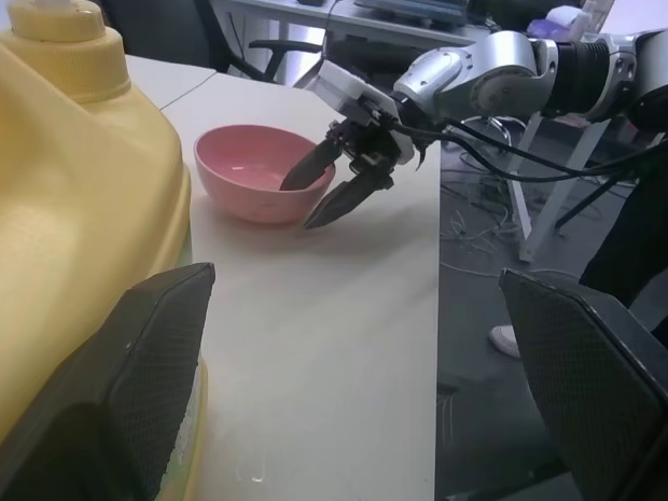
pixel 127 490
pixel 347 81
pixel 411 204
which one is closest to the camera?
pixel 127 490

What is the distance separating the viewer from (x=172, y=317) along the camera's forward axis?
0.241 feet

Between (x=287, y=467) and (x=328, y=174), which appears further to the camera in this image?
(x=328, y=174)

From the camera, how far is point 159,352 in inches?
2.69

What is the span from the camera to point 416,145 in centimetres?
37.0

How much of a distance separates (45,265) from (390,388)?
219mm

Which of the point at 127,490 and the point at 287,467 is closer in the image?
the point at 127,490

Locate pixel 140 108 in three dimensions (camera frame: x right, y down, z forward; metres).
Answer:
(-0.061, -0.045, 0.134)

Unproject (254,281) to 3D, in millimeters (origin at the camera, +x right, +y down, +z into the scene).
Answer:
(-60, 24, 322)

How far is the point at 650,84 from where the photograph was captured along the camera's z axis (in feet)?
1.110

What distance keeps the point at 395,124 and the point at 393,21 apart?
963 millimetres

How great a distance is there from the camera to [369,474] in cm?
21.5

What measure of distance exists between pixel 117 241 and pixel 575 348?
0.301ft

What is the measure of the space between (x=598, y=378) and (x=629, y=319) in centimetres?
1.1

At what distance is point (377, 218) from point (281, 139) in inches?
4.90

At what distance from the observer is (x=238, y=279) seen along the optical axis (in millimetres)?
322

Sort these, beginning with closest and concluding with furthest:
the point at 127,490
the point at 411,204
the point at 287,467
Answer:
1. the point at 127,490
2. the point at 287,467
3. the point at 411,204

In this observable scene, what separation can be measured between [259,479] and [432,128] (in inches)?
11.66

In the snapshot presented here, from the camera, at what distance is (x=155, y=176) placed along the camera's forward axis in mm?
113

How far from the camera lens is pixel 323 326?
29.6 centimetres

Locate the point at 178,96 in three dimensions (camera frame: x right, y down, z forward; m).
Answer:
(-0.224, -0.222, 0.608)

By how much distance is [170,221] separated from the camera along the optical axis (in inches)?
4.51

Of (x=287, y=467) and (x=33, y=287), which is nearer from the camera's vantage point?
(x=33, y=287)
